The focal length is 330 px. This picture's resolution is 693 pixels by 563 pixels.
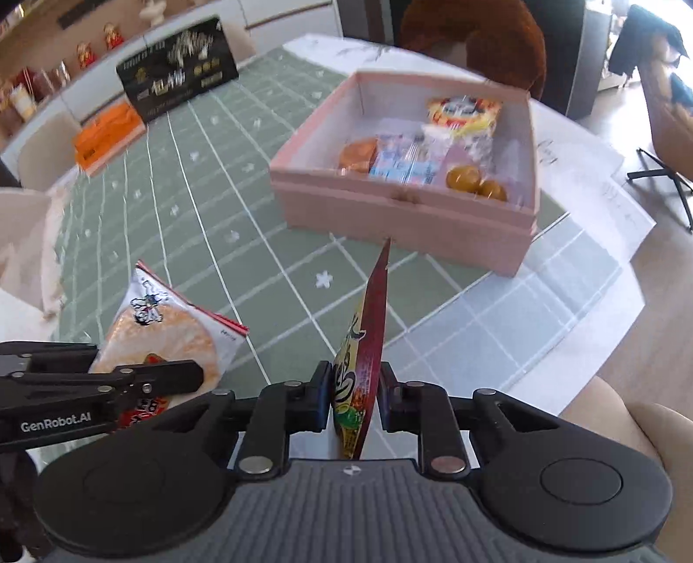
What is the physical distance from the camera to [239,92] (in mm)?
506

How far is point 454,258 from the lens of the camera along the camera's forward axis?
23.9cm

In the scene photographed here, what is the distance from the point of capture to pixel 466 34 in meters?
0.739

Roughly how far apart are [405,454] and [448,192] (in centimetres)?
16.4

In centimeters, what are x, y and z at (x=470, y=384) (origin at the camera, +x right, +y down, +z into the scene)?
(8.0, 6.6, 19.2)

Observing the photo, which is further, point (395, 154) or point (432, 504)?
point (395, 154)

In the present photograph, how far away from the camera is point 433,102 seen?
0.305m

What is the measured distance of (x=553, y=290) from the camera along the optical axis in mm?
216

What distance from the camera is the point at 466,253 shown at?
229mm

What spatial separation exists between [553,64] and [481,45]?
47.45 inches

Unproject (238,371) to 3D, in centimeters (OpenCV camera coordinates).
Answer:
(-7.9, 6.5, 22.2)

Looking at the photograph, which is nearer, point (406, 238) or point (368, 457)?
point (368, 457)

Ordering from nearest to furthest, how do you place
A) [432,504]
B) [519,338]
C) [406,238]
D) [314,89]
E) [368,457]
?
[432,504], [368,457], [519,338], [406,238], [314,89]

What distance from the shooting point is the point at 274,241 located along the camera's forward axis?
28.2 centimetres

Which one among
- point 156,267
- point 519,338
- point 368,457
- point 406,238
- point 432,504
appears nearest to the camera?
point 432,504

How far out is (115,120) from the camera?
0.455 m

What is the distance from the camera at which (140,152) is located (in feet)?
1.515

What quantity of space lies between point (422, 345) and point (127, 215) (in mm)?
399

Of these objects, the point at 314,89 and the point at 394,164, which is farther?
the point at 314,89

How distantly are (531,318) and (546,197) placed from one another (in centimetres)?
13.7

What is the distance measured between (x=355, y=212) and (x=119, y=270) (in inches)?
10.84

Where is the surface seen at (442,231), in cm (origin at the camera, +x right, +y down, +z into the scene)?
(6.7, -3.5, 22.0)

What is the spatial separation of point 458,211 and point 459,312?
7.1 cm
